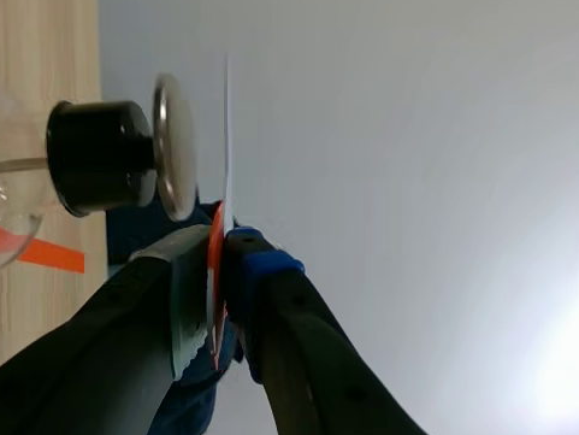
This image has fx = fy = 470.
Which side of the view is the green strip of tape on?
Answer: The strip of tape is on the left, but it is orange, not green.
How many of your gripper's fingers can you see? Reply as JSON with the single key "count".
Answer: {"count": 2}
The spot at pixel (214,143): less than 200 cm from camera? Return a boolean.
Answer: true
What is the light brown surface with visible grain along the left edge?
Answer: A wooden tabletop
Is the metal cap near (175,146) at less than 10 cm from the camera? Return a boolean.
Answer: false
